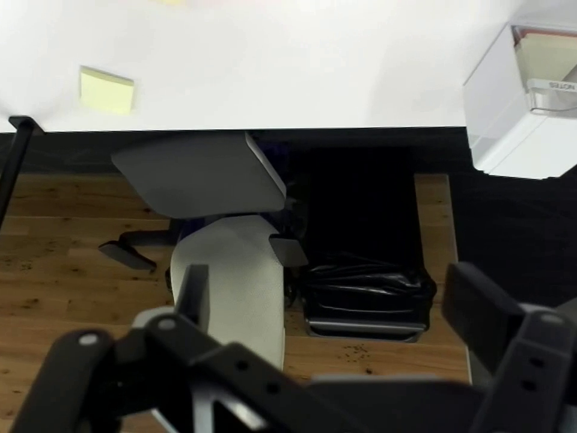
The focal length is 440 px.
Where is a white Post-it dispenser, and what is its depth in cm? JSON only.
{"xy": [546, 107], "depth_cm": 46.7}
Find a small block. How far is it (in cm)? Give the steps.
Position in the image: (105, 88)
Opposite edges: (80, 85), (132, 99)
Span in the image = sqrt((132 - 80)**2 + (99 - 85)**2) = 54 px
Actual span ~ 8.3 cm
Depth = focal length * actual span / span in the image = 440 * 8.3 / 54 = 67.6 cm
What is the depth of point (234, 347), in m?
0.098
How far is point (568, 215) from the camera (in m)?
2.330
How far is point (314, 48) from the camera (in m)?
0.587
